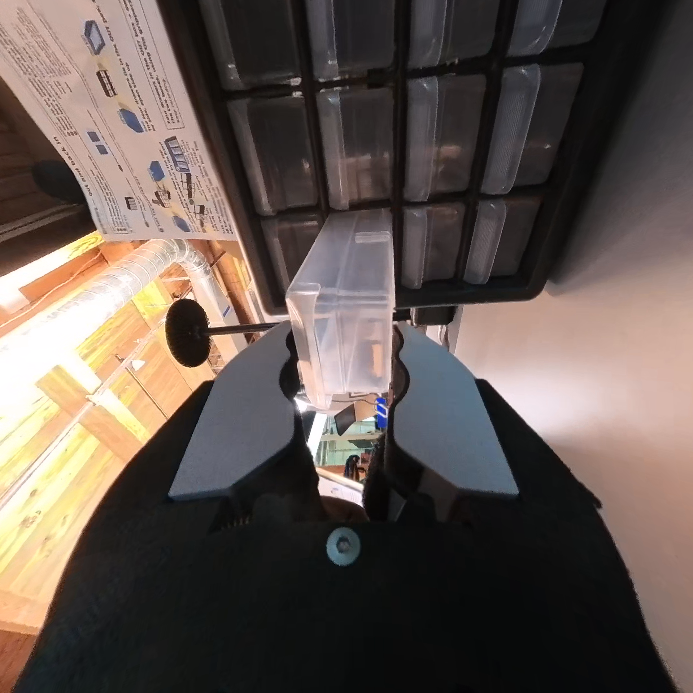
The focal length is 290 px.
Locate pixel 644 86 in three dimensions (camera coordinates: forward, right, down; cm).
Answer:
(13.5, 13.8, -12.1)

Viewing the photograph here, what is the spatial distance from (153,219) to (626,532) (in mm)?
641

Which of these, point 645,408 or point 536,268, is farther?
point 536,268

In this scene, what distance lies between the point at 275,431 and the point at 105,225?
2.021 ft

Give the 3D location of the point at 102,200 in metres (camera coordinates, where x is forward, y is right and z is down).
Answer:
(0.476, -0.399, -0.238)

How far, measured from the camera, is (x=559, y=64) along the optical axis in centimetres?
13.9

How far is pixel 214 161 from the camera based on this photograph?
0.162 m

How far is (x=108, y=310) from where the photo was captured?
2.028 meters

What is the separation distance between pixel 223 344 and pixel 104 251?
156.2 cm

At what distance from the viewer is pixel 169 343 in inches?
60.67

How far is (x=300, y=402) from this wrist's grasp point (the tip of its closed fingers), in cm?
64.4

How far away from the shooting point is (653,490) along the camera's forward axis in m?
0.140

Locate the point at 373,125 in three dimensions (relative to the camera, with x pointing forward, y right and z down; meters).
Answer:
(0.157, 0.015, -0.119)

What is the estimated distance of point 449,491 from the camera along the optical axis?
6.2cm

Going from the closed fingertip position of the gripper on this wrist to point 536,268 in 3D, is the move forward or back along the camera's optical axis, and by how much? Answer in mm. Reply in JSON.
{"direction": "forward", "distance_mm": 53}

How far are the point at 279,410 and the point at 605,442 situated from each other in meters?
0.194

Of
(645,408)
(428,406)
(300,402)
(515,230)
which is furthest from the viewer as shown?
(300,402)

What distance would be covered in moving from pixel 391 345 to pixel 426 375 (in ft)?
0.091

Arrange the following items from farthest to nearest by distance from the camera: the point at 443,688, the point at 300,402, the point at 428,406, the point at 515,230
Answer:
the point at 300,402
the point at 515,230
the point at 428,406
the point at 443,688

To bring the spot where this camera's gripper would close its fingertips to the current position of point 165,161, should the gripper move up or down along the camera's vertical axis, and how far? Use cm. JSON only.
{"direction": "up", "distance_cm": 24.7}

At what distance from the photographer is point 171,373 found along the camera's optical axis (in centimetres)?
377.4

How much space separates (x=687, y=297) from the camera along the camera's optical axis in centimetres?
12.1

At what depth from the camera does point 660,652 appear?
5.54 inches

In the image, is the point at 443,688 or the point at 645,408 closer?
the point at 443,688

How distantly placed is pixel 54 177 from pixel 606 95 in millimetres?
3146

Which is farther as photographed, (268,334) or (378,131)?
(378,131)

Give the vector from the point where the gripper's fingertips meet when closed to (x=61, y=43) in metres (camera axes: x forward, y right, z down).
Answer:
(0.195, -0.330, -0.342)
